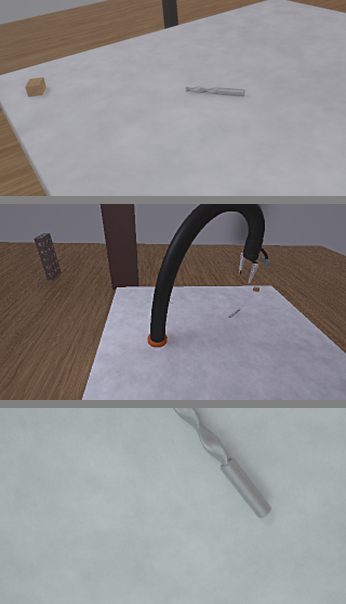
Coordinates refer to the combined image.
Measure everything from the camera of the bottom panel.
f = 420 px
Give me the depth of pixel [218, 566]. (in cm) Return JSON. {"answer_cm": 33.8}
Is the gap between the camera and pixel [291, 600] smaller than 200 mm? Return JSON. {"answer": false}
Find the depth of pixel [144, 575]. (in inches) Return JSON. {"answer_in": 13.8}
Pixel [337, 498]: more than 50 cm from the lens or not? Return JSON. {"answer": false}
